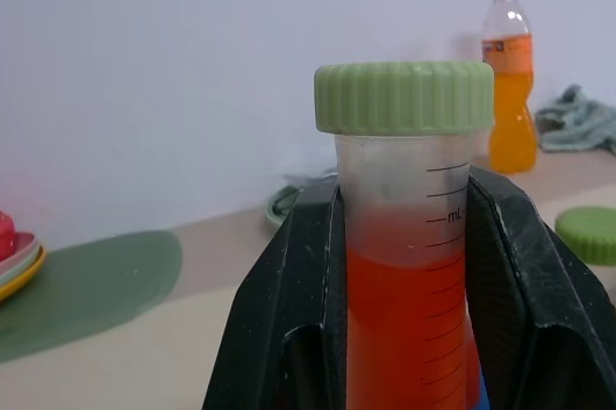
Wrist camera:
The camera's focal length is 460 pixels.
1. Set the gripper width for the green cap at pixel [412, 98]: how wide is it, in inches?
0.5 in
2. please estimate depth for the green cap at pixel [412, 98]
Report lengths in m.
0.075 m
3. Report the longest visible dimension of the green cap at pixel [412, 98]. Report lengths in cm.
3.2 cm
